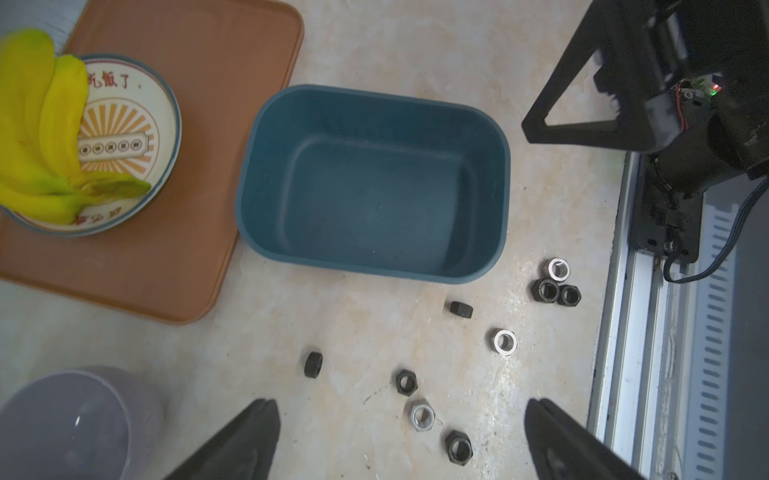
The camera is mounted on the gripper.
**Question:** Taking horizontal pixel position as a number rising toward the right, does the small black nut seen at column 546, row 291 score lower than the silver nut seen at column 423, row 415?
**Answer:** No

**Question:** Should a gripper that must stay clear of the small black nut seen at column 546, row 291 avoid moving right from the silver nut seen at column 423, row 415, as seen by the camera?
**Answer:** Yes

